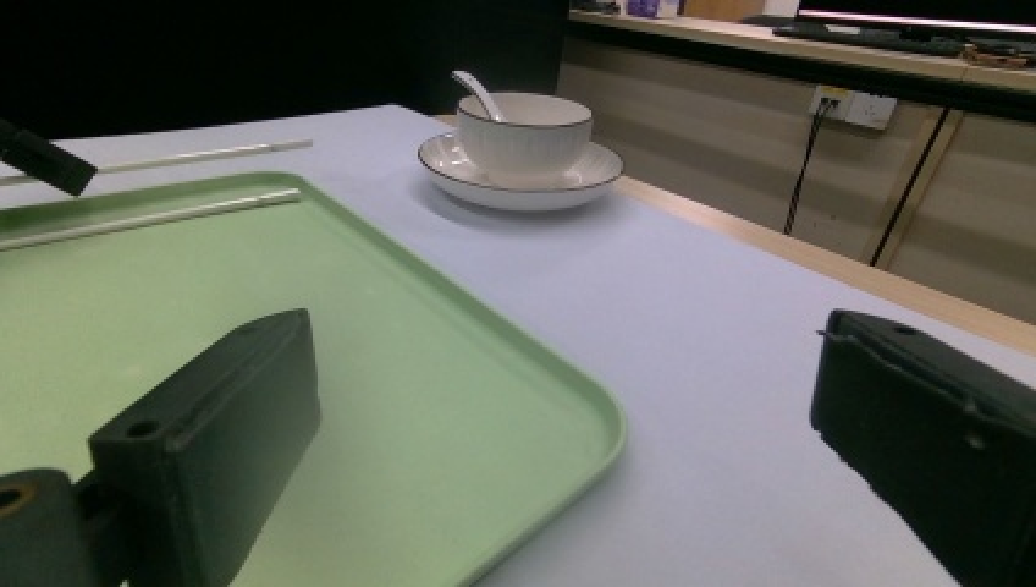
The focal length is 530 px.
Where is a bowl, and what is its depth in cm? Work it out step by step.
Position in the image: (524, 150)
Endpoints: (460, 140), (587, 140)
Apparent size = 587 - 460 = 127 px
Physical size ≈ 10.1 cm
Depth = focal length * physical size / apparent size = 530 * 10.1 / 127 = 42.1 cm
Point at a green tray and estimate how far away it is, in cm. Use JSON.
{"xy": [472, 434], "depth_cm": 22.4}
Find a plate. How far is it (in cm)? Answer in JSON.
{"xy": [563, 196], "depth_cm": 40.7}
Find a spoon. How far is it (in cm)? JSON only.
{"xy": [463, 77], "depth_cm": 46.6}
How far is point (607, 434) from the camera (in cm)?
22.7
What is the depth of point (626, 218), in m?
0.437
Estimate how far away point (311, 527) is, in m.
0.184
